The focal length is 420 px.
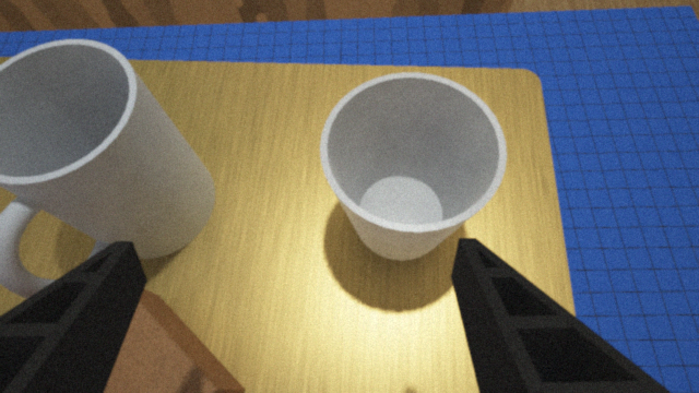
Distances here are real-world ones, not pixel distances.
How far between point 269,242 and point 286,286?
29 millimetres

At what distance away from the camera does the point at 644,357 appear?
0.712 ft

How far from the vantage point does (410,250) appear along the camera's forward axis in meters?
0.21

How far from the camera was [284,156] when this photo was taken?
0.28 metres

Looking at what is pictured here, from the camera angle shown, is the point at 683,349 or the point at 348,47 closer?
the point at 683,349

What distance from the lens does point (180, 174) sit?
0.22 metres

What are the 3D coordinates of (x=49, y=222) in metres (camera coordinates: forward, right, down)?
(0.264, -0.187, 0.016)

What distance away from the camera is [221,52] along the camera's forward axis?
1.039 feet

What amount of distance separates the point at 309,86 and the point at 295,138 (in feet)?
0.14

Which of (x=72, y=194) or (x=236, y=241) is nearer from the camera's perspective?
(x=72, y=194)

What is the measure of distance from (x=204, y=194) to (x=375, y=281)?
0.11m

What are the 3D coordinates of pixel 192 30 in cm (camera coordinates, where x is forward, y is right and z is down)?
(32.8, -12.1, -12.9)

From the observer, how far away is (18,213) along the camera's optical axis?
0.560ft

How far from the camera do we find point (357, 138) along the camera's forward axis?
0.713 ft

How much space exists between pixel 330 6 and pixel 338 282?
615 mm

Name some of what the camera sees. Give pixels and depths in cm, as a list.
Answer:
- mug (106, 185): 17.8 cm
- cup (412, 161): 24.8 cm
- box (166, 356): 18.3 cm

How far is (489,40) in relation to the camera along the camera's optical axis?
0.31 metres

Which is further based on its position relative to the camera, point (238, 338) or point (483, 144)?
point (238, 338)
